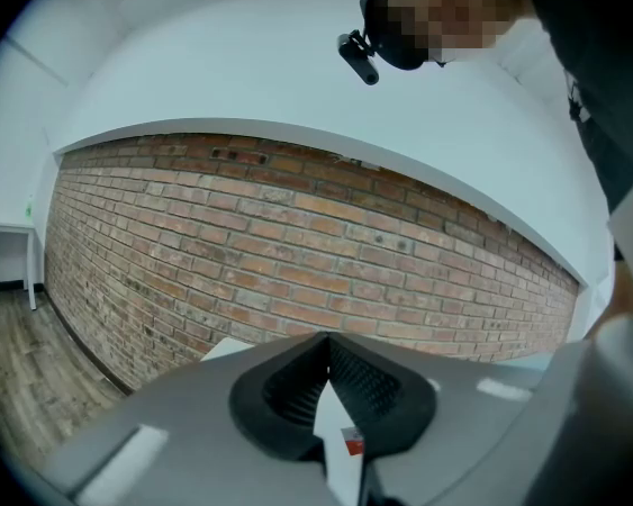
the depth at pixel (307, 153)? 51.7 centimetres
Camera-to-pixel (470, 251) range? 51.2 centimetres
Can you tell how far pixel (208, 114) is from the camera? 37.9 centimetres
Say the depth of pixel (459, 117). 37.8 centimetres
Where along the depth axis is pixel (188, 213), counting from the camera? 51.8 centimetres
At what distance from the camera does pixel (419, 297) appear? 51.2 centimetres
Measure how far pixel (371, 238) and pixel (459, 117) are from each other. 55.5 centimetres
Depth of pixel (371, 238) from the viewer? 51.5 centimetres
